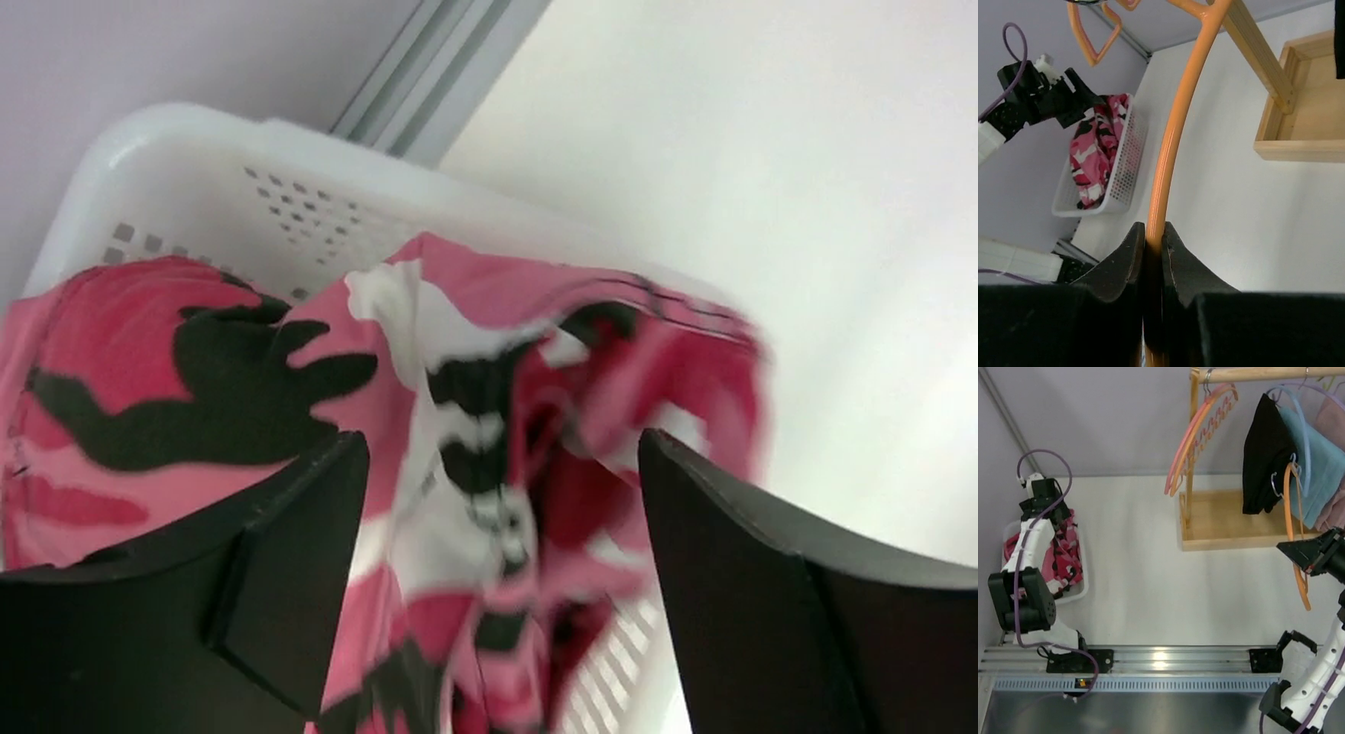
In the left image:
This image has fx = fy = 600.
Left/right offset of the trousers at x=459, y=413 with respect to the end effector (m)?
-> Left by 0.011 m
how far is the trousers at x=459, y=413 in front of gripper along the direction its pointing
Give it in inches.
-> 0.4 in
